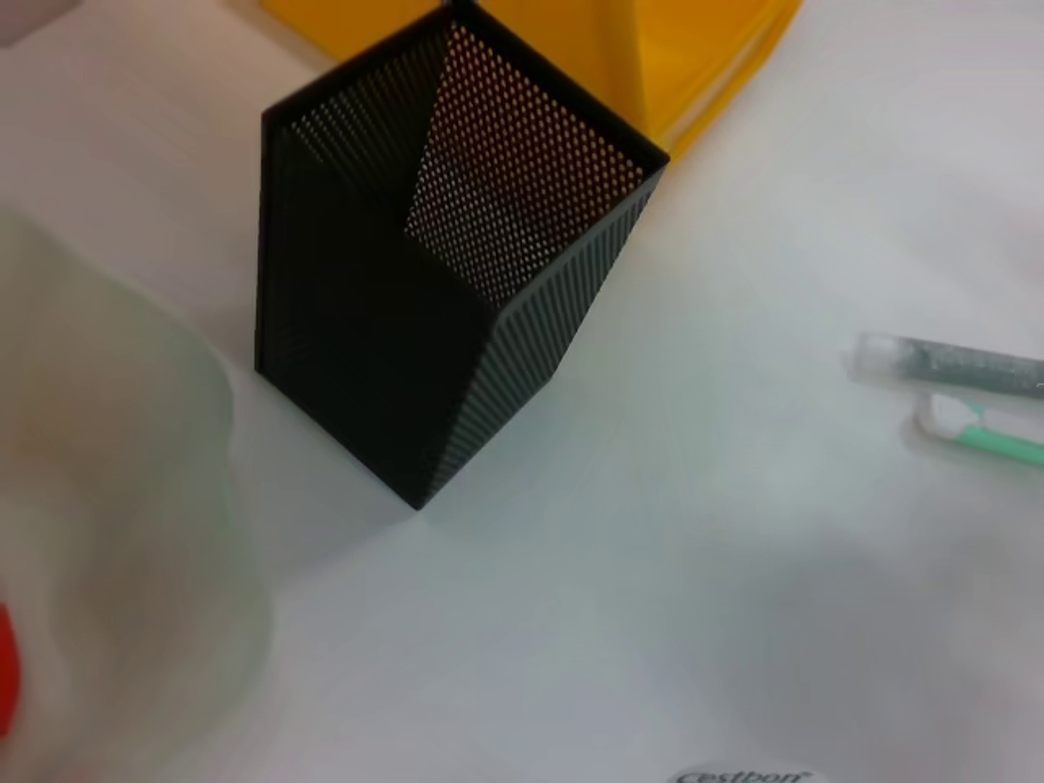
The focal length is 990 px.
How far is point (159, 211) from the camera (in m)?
0.34
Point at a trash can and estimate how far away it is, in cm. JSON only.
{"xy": [653, 49], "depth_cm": 42.6}
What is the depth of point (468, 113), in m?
0.28
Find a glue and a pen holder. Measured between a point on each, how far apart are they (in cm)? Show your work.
Glue: pixel (963, 367), depth ≈ 37.8 cm
Pen holder: pixel (442, 312), depth ≈ 22.6 cm
Difference across the image ≈ 18.6 cm
Depth difference = 37.8 - 22.6 = 15.2 cm
Distance = √(difference across the image² + depth difference²) = √(18.6² + 15.2²) = 24.0 cm
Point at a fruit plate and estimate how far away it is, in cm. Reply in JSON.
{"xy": [115, 491], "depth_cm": 26.2}
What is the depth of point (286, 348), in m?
0.29
